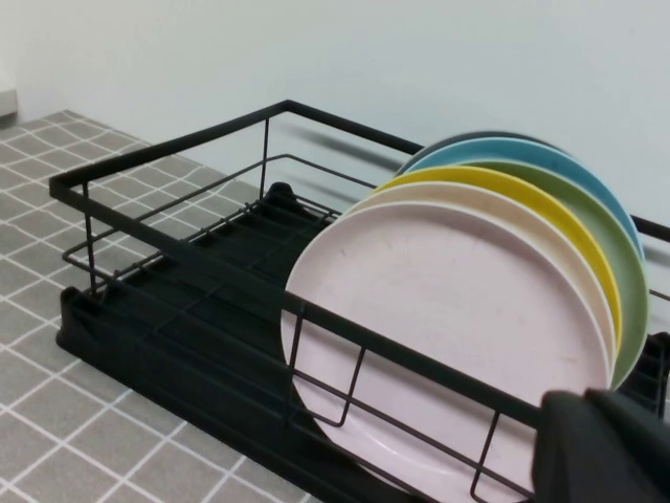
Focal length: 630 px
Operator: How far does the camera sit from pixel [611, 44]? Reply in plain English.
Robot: Seen from the camera, pixel [611, 44] lies at a depth of 485 millimeters.
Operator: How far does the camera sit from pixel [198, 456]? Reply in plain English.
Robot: Seen from the camera, pixel [198, 456] lies at a depth of 406 millimeters.
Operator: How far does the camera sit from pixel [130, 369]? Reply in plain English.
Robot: Seen from the camera, pixel [130, 369] lies at a depth of 439 millimeters.
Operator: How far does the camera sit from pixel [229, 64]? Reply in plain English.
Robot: Seen from the camera, pixel [229, 64] lies at a depth of 686 millimeters.
